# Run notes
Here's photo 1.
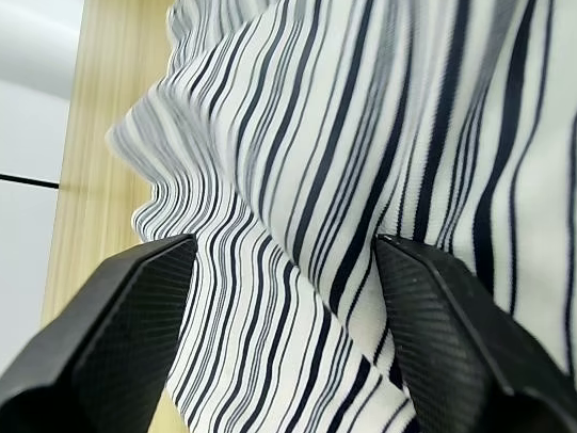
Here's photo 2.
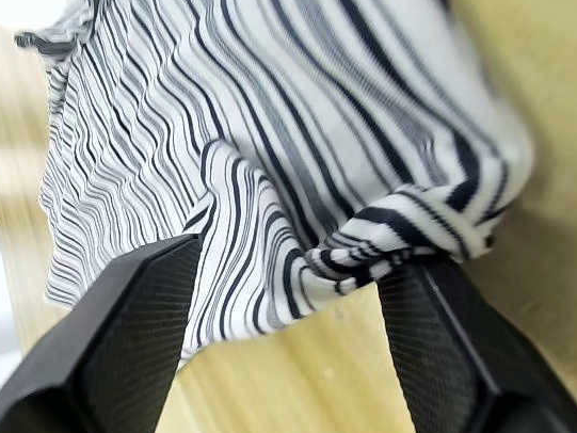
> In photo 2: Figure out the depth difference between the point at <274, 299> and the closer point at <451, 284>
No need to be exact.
4 cm
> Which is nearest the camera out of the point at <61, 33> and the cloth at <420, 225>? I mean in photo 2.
the cloth at <420, 225>
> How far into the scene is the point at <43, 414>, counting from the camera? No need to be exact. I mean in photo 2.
5 cm
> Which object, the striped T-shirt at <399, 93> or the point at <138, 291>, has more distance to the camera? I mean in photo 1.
the striped T-shirt at <399, 93>
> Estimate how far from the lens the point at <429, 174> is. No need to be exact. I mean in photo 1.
9 cm
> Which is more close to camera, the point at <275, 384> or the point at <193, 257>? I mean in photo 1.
the point at <193, 257>
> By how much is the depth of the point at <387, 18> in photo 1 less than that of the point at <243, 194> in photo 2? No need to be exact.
3 cm
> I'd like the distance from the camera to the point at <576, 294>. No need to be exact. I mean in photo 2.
6 cm
